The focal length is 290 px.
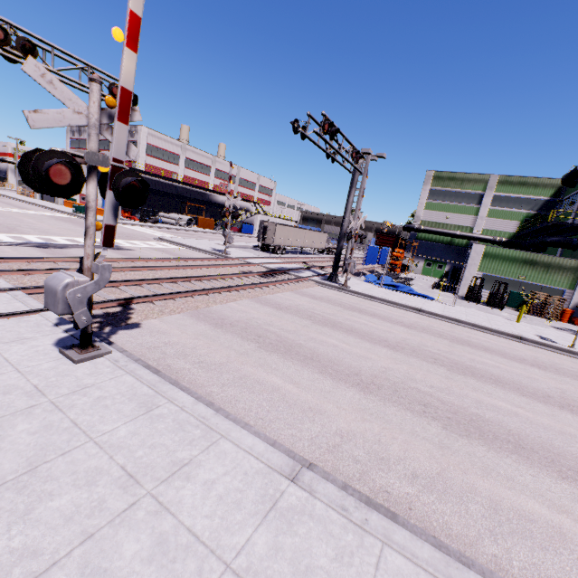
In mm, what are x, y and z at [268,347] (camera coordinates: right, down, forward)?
(-619, 1757, 8639)

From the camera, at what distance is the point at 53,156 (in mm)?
4600

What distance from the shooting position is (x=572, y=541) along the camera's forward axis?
4.11 metres

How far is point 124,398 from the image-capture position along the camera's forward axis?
16.2 feet

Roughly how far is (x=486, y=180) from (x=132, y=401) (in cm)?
4811

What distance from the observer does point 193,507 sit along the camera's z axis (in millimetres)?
3339

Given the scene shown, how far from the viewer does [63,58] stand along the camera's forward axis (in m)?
12.9

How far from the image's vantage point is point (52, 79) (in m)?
4.65

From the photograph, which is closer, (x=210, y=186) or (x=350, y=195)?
(x=350, y=195)

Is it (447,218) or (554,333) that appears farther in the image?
(447,218)

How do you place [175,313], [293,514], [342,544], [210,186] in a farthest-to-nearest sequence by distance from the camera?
[210,186], [175,313], [293,514], [342,544]

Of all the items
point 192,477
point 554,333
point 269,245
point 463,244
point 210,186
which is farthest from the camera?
point 210,186

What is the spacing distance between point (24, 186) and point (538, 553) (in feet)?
247

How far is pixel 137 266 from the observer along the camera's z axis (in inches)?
567

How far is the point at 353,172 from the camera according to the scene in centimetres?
2018

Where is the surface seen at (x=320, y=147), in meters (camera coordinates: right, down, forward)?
(1.72, -7.65, 15.71)

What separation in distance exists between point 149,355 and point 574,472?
30.2 ft

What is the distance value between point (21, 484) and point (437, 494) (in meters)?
5.54

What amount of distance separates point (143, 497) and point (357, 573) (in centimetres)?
248

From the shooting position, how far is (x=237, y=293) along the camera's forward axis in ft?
45.1

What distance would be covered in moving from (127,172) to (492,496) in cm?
856

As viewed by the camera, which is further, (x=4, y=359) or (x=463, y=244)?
(x=463, y=244)

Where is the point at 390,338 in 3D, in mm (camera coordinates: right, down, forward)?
(4063, 1997, 11591)
